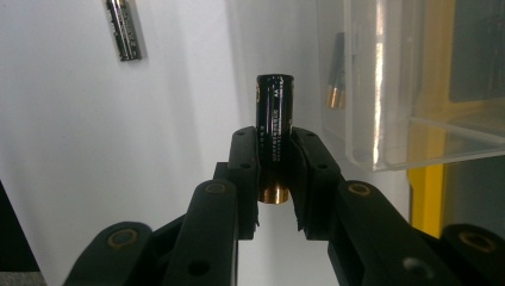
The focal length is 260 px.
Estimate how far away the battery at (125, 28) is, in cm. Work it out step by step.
Real size ≈ 1.4 cm
Opposite edges: (113, 32), (134, 26)
Size in the image = √((134 - 113)² + (32 - 26)²) = 22 px
Distance = focal length · real size / size in the image = 260 · 1.4 / 22 = 16.5 cm
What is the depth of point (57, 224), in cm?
20.7
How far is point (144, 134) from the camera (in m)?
0.197
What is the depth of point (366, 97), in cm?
21.4
